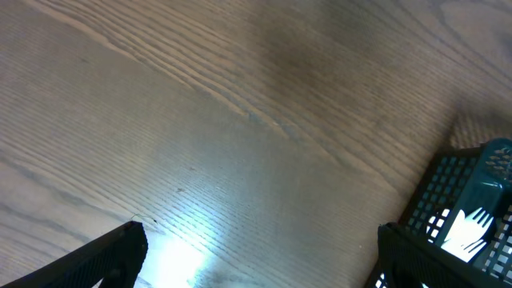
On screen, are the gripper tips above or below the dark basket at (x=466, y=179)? The gripper tips appear below the dark basket at (x=466, y=179) in the photo.
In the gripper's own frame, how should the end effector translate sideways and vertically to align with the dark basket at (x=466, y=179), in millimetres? Shift 214 millimetres right and 75 millimetres down.
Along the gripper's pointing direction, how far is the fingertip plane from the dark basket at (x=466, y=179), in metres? That'd be 0.150 metres.
